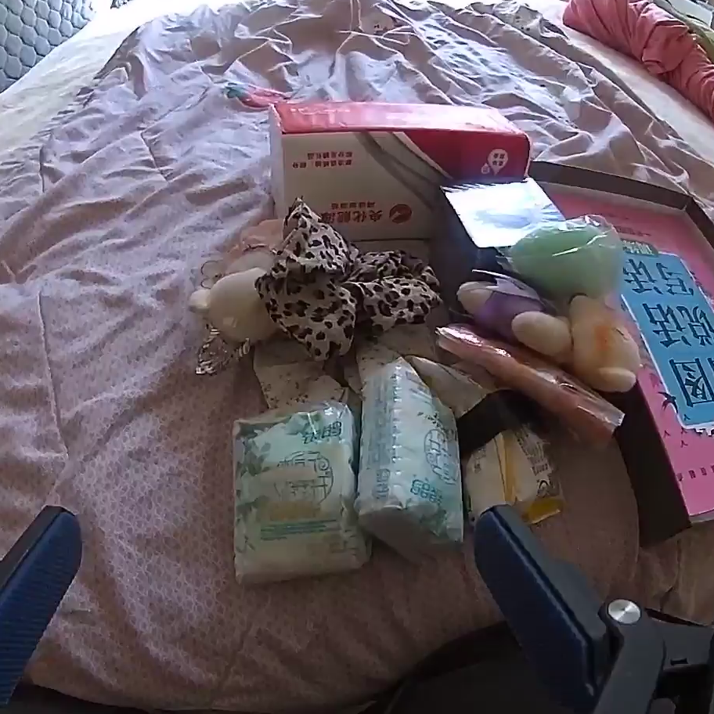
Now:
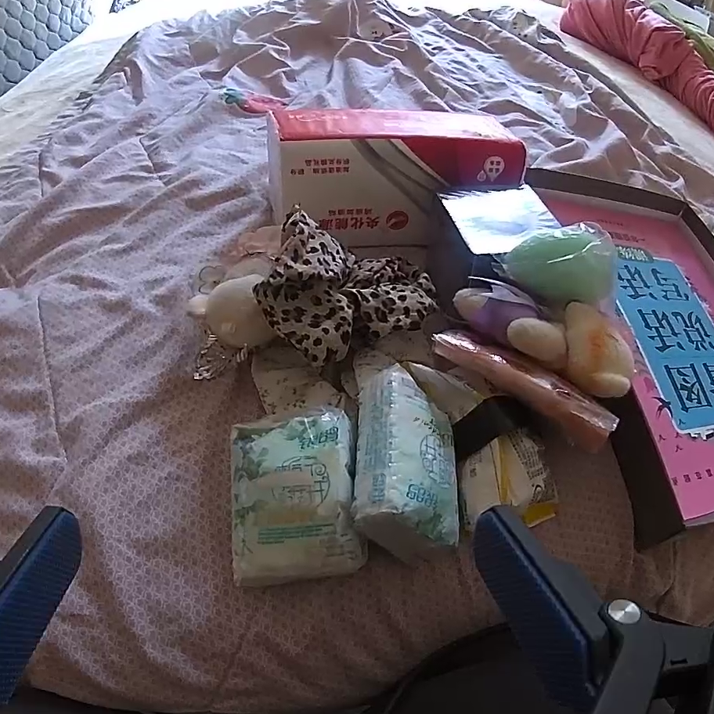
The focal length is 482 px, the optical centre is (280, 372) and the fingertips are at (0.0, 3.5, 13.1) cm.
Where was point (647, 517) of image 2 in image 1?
[652, 513]
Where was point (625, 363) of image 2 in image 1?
[630, 357]
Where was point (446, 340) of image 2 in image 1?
[450, 334]
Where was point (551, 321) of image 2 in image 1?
[556, 315]
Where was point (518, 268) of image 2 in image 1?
[523, 261]
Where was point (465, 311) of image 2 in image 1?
[469, 305]
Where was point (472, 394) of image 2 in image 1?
[476, 389]
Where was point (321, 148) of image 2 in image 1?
[323, 141]
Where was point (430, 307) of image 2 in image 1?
[434, 300]
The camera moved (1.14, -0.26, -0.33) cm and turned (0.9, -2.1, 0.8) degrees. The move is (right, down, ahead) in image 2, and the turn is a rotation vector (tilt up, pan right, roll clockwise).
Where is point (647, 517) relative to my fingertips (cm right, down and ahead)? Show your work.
Same point in image 1: (652, 513)
Lens distortion: too large to triangulate
Estimated depth ~ 19.2 cm
Right of the camera ~ 19.4 cm
Down from the camera ~ 7.6 cm
Offset = (right, down, depth) - fingertips = (19.4, 7.6, 19.2) - (0.0, 3.5, 13.1) = (19.4, 4.1, 6.1) cm
Would the fingertips close on that exact spot? no
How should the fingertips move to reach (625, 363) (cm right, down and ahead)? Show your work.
Same point in image 1: (630, 357)
Lens distortion: too large to triangulate
Estimated depth ~ 18.1 cm
Right of the camera ~ 15.9 cm
Down from the camera ~ -0.4 cm
Offset = (right, down, depth) - fingertips = (15.9, -0.4, 18.1) - (0.0, 3.5, 13.1) = (15.9, -3.9, 5.0) cm
Would the fingertips close on that exact spot? no
